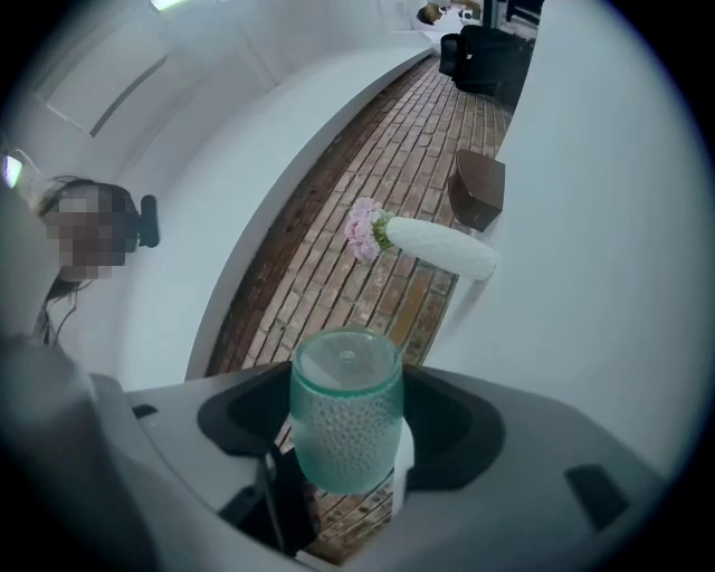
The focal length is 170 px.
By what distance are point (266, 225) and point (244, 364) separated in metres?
0.54

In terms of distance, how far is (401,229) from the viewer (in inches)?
11.36

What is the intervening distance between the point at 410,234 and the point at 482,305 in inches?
6.82

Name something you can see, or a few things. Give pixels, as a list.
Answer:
- cup [348, 419]

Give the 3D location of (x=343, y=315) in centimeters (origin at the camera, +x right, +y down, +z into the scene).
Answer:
(-2.2, 9.0, 50.0)

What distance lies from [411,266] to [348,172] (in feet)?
1.58

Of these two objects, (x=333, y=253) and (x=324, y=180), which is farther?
(x=324, y=180)

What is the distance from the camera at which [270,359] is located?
1.724 ft

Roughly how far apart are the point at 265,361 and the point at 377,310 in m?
0.43

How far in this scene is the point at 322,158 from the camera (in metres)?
0.68

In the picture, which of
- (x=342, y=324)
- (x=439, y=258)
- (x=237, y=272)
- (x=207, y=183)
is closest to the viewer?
(x=439, y=258)

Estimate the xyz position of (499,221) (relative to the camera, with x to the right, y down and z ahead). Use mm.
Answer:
(296, -127, 259)

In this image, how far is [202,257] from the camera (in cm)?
53.8

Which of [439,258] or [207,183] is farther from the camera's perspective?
[207,183]

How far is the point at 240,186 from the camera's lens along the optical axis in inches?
23.01

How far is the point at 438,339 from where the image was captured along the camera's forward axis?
15.41 inches

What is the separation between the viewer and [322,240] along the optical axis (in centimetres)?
57.8

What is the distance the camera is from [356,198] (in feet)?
1.92
